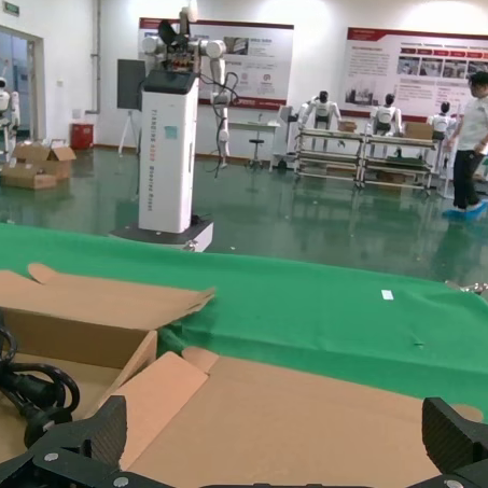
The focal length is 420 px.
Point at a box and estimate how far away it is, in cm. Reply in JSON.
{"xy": [416, 129], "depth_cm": 623.7}
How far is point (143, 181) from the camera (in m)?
2.537
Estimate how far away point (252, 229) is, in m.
3.813
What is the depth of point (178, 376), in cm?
40.5
